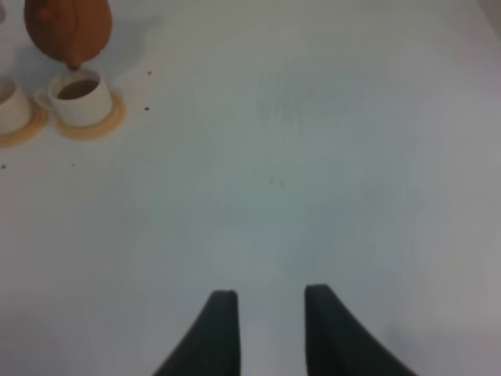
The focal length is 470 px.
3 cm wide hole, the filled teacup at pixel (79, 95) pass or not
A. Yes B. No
B.
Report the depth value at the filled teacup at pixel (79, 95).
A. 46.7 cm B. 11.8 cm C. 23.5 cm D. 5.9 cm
A.
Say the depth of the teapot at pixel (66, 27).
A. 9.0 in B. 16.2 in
B.
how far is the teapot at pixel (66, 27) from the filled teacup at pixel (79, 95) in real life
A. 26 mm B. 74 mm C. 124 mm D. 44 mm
B.
